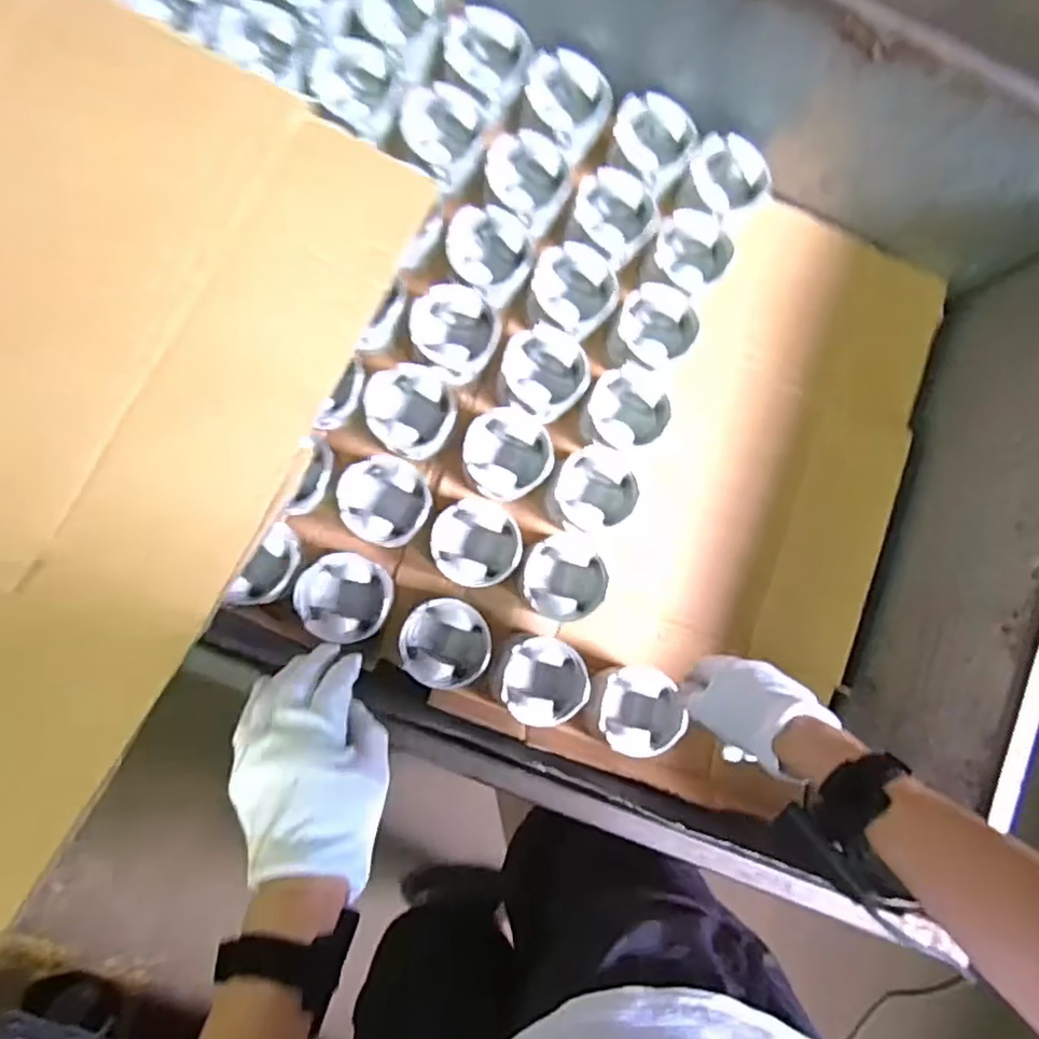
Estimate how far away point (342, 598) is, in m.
0.70
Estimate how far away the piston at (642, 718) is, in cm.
76.2
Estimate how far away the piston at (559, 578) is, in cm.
78.4
